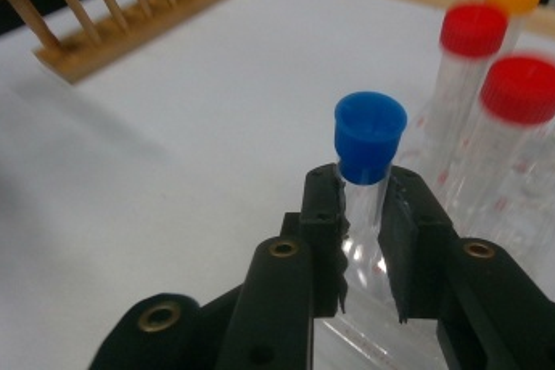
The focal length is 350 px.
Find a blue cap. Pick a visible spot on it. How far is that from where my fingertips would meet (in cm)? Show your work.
Where the fingertips would meet: at (353, 203), depth ~ 11.2 cm
Blue cap: at (370, 115), depth ~ 6.6 cm
Forward = object depth - fingertip depth = 6.6 - 11.2 = -4.6 cm
Right of the fingertips ~ 0.0 cm
Down from the fingertips ~ -2.0 cm
Distance = sqrt(forward**2 + right**2 + down**2) = sqrt((-4.6)**2 + 0.0**2 + (-2.0)**2) = 5.0 cm
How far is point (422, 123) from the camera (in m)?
0.264
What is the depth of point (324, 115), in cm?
27.8
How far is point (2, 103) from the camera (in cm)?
32.2
